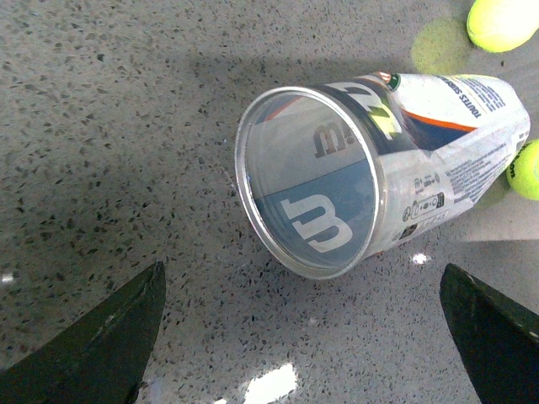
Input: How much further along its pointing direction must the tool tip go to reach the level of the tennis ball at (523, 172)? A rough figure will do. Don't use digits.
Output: ten inches
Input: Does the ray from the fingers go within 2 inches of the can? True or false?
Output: true
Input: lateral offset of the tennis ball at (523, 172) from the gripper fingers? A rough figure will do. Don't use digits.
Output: right ten inches
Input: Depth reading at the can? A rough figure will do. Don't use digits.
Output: four inches
